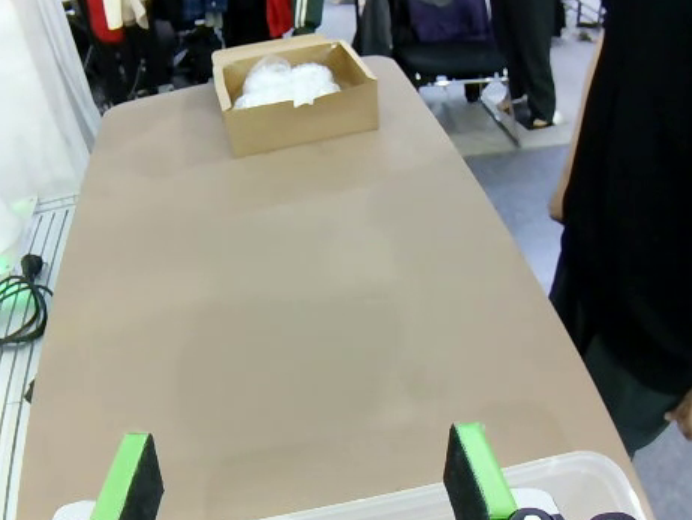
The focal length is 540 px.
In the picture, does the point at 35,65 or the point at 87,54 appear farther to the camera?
the point at 87,54

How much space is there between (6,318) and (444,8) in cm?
224.8

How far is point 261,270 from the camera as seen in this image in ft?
2.142

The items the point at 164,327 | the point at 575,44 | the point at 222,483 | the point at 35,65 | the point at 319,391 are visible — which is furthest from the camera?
the point at 575,44

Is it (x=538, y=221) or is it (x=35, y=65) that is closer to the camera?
(x=35, y=65)

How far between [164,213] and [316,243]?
0.238 m

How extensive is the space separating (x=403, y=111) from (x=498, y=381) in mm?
538

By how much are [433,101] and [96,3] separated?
1711mm

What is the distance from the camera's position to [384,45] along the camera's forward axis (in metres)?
2.342

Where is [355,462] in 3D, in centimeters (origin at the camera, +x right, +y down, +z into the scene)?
(1.1, 18.2, 47.0)

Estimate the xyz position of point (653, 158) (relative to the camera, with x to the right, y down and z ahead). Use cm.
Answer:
(33.9, -11.4, 52.9)

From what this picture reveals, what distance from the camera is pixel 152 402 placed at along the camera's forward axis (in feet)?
1.721

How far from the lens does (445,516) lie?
364 millimetres

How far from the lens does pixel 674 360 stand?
58.0 cm

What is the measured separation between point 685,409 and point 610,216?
0.277 meters

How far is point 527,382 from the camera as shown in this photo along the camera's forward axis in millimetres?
520

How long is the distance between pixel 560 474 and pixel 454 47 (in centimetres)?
234.6

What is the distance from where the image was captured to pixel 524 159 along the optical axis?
2370 millimetres

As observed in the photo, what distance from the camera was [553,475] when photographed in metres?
0.353

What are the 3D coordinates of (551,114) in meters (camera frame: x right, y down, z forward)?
(1.022, -0.717, 2.512)

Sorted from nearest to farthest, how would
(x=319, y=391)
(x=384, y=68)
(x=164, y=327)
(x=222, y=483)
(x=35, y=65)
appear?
(x=222, y=483) → (x=319, y=391) → (x=164, y=327) → (x=384, y=68) → (x=35, y=65)

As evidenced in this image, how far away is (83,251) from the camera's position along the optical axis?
0.705 m

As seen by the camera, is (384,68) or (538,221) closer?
(384,68)
